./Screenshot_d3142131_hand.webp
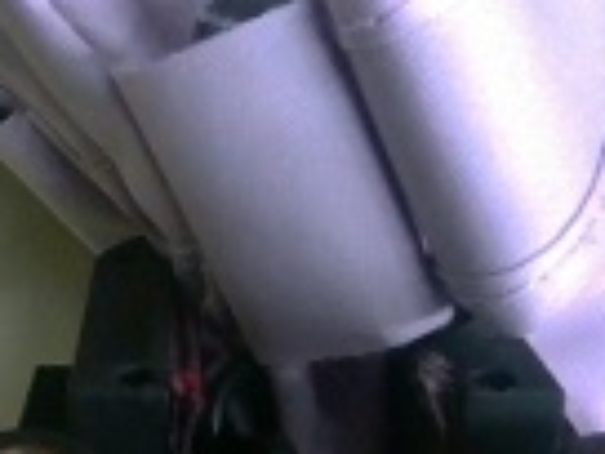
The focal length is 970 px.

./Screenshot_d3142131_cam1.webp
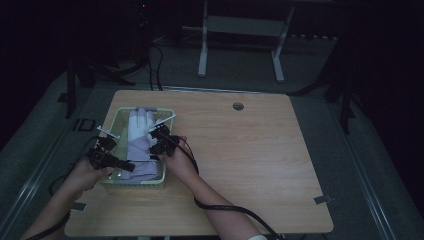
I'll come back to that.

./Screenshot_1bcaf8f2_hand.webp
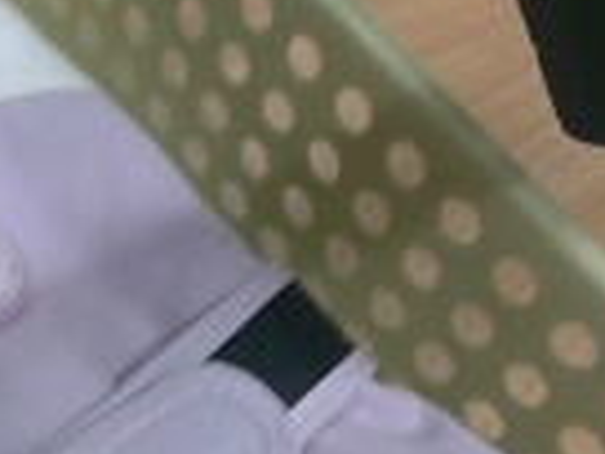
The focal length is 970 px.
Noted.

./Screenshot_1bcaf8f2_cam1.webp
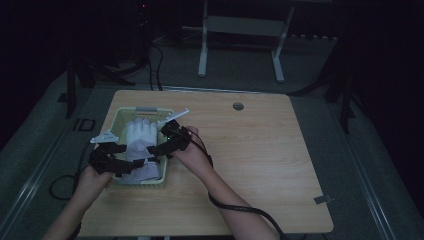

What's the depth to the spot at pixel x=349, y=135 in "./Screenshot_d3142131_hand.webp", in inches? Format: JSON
{"value_in": 3.2}

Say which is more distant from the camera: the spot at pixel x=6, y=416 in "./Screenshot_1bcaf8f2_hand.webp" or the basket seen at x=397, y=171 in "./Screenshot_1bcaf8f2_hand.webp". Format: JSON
{"value": "basket seen at x=397, y=171 in \"./Screenshot_1bcaf8f2_hand.webp\""}

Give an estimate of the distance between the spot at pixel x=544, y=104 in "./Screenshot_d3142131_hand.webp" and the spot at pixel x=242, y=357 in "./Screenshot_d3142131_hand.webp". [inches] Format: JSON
{"value_in": 1.4}

